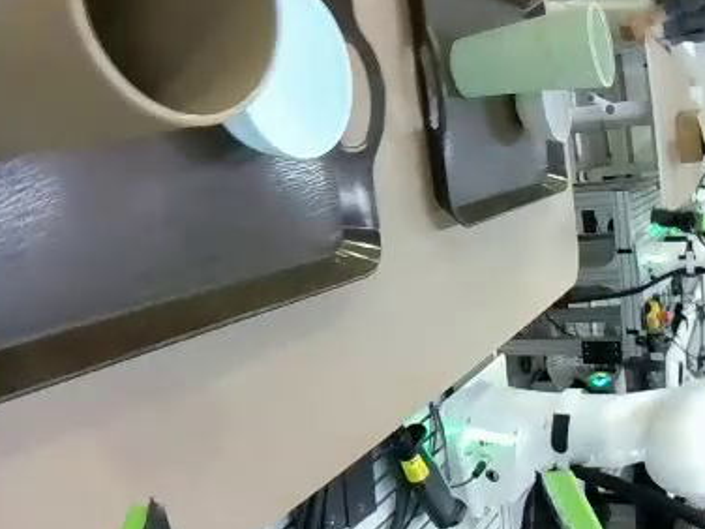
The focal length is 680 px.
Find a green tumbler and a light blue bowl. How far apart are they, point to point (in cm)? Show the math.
Green tumbler: at (561, 49), depth ~ 62.5 cm
Light blue bowl: at (299, 115), depth ~ 40.3 cm
Offset across the image ~ 24.4 cm
Depth offset = 62.5 - 40.3 = 22.2 cm
Straight-line distance = sqrt(offset across the image**2 + depth offset**2) = sqrt(24.4**2 + 22.2**2) = 33.0 cm
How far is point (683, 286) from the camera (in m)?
2.64
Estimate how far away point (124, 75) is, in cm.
26.9
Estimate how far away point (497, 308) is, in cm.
80.4
